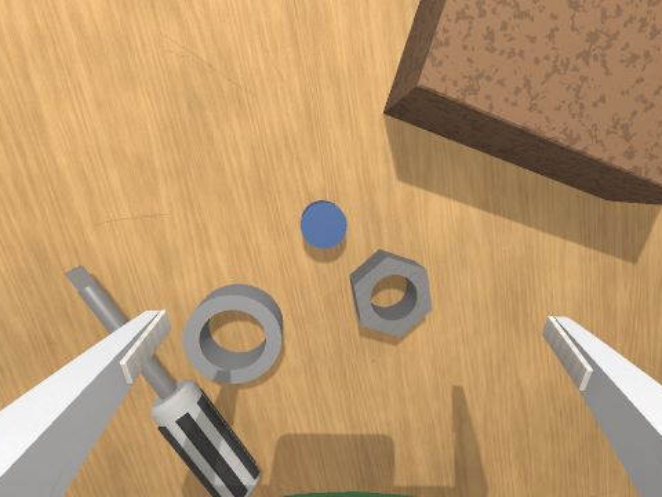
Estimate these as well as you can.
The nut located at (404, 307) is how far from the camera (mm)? 198 mm
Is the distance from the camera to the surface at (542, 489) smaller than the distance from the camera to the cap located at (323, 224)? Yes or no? no
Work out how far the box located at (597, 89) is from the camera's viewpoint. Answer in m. 0.133 m
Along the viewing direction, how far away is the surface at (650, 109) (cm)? 13.6 cm
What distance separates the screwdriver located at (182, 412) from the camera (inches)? 7.4 in
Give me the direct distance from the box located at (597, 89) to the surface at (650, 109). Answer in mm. 25 mm
